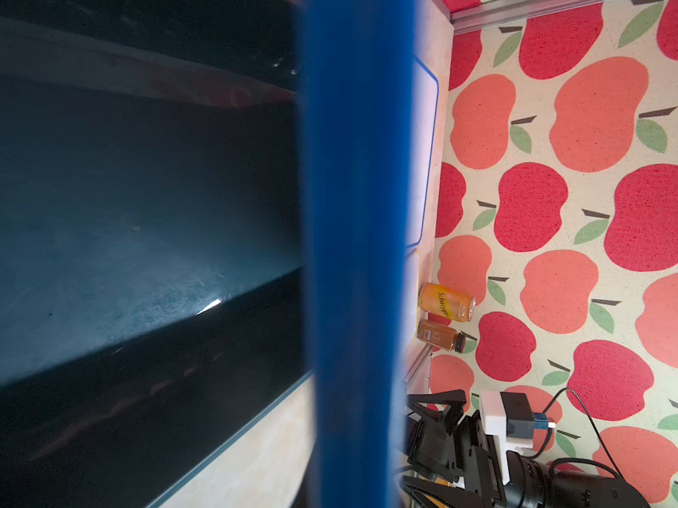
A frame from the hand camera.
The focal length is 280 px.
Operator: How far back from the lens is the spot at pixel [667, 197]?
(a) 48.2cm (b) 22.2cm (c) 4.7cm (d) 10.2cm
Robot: (a)
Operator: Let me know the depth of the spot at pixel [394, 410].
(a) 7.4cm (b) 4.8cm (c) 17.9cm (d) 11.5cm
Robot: (a)
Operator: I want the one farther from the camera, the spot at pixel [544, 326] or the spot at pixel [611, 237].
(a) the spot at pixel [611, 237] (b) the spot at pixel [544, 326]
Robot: (b)
